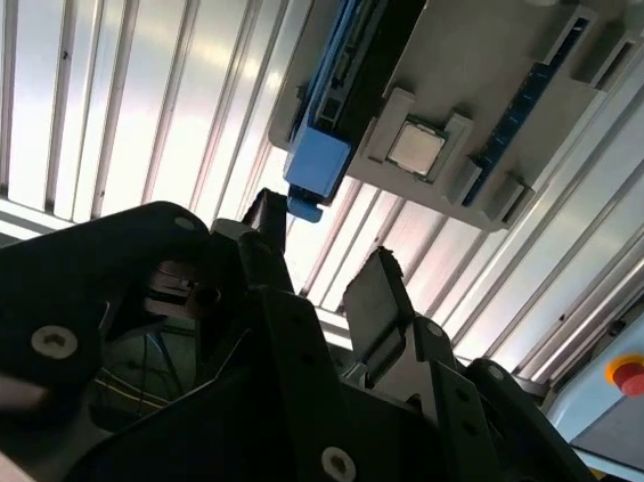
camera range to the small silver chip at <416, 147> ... 33.5 cm.
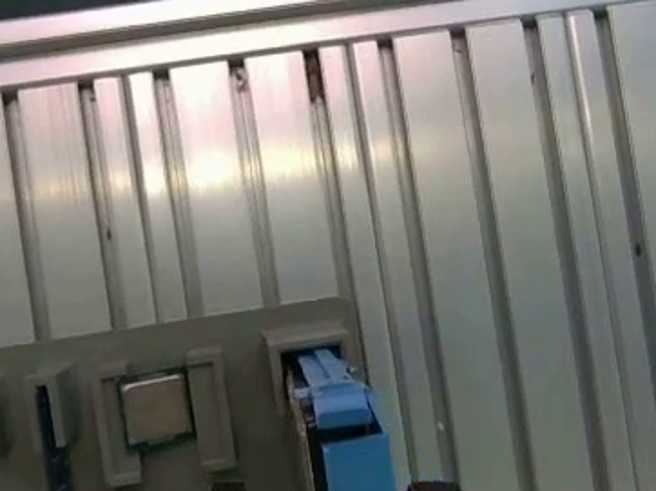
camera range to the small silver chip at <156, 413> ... 35.5 cm.
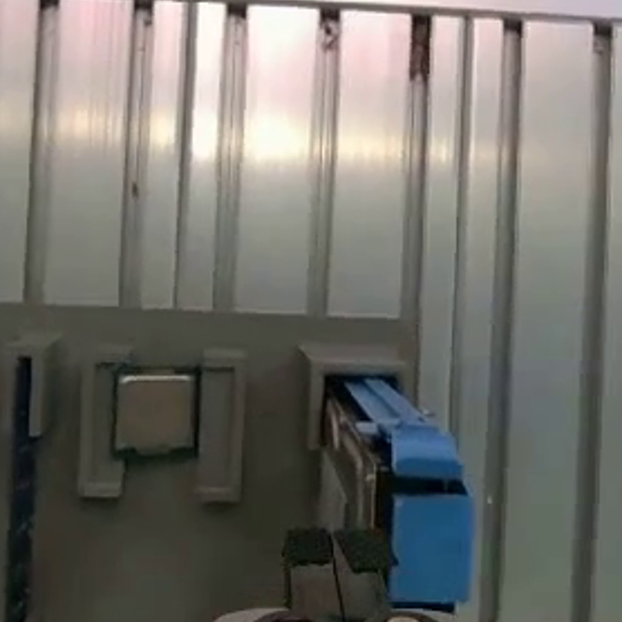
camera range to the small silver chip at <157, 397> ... 35.7 cm.
